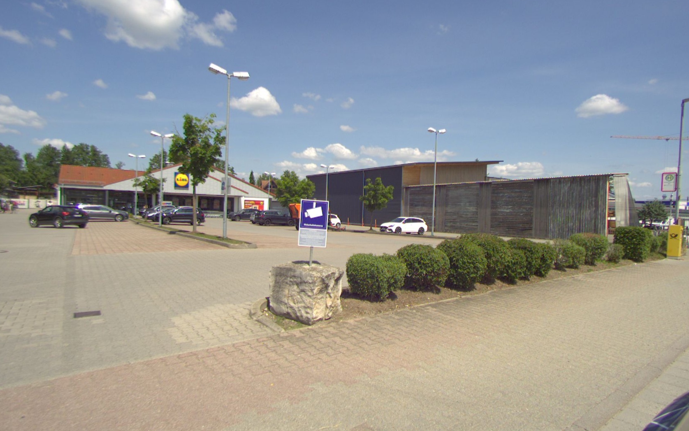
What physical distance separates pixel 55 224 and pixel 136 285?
24.6 meters

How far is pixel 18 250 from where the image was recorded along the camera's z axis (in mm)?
11892

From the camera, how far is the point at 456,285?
24.5 feet

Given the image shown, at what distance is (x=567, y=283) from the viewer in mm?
8908

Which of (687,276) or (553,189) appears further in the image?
(553,189)

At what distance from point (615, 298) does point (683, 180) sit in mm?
13486

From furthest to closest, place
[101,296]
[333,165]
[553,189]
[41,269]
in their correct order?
[333,165], [553,189], [41,269], [101,296]

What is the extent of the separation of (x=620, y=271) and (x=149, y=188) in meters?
32.7

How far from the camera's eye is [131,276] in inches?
316

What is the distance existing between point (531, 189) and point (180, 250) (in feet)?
102

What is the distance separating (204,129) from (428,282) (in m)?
15.4

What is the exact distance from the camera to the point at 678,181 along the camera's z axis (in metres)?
17.4

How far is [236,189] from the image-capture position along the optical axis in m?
61.2

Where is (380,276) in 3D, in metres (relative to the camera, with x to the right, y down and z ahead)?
(0.51, 0.84, 5.82)

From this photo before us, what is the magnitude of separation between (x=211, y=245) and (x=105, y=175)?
49892 millimetres

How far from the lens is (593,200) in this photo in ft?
102

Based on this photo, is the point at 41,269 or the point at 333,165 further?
the point at 333,165

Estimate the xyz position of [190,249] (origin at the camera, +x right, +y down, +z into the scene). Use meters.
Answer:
(-4.86, 1.03, 12.75)

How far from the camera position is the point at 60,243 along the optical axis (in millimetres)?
14825

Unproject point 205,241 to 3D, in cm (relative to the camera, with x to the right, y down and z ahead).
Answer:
(-550, 100, 1598)

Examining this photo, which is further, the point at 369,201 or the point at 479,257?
the point at 369,201

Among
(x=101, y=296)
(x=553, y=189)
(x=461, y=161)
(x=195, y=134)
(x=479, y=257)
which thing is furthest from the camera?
(x=461, y=161)

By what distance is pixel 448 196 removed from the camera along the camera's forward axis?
42.7m
